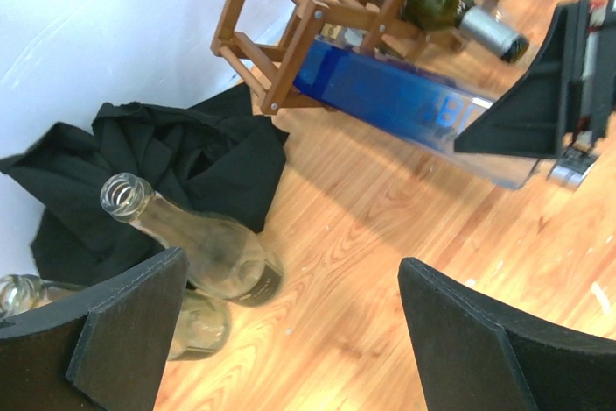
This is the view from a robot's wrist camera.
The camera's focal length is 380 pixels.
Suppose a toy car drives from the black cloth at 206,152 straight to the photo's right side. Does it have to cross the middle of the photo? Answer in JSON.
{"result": "yes"}
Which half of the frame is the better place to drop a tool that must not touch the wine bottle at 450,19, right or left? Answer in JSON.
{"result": "left"}
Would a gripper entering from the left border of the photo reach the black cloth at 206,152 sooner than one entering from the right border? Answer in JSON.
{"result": "yes"}
